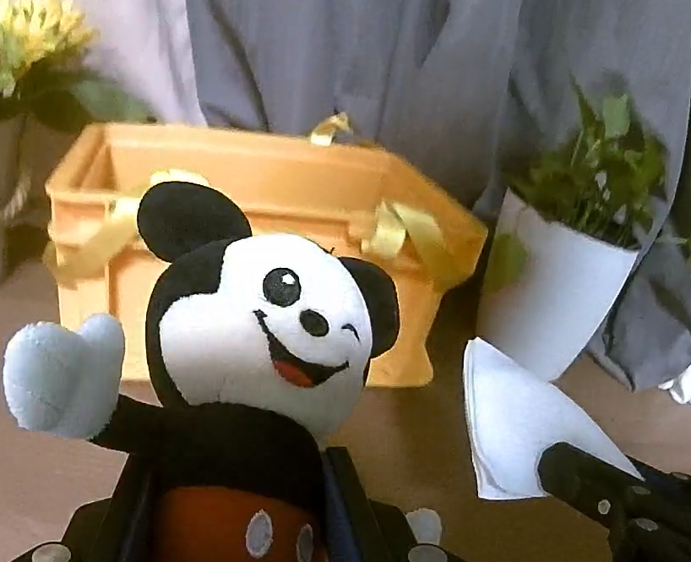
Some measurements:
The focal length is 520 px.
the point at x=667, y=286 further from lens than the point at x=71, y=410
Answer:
yes
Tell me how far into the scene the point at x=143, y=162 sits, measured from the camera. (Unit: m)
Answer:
0.420
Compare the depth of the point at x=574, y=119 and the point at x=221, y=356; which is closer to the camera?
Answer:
point at x=221, y=356
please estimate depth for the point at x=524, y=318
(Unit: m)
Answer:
0.445
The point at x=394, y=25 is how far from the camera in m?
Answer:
0.469
